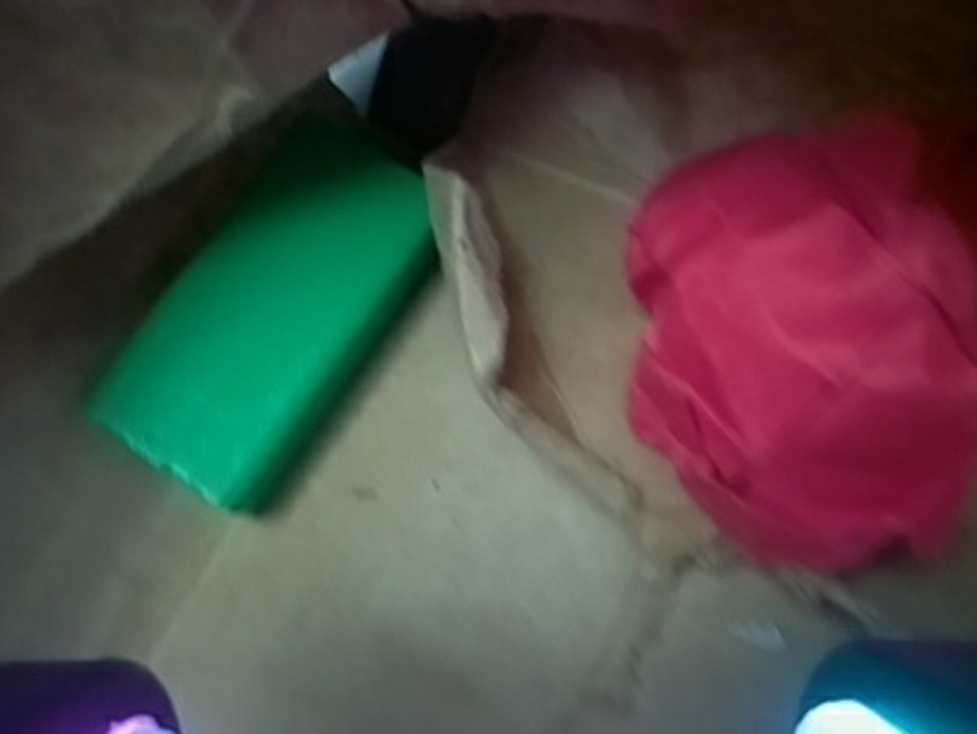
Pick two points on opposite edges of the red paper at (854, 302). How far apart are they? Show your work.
Physical span ≈ 5.1 cm
Edge pixels: (854, 128), (854, 564)
Span in the image = 564 − 128 = 436 px
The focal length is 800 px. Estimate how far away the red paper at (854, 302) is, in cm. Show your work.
Depth = focal length × physical span ÷ span in the image = 800 × 5.1 ÷ 436 = 9.4 cm
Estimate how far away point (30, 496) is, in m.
0.129
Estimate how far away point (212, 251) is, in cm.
12.7
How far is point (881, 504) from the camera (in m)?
0.090
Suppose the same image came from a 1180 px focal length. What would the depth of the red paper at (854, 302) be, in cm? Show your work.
Depth = focal length × physical span ÷ span in the image = 1180 × 5.1 ÷ 436 = 13.8 cm
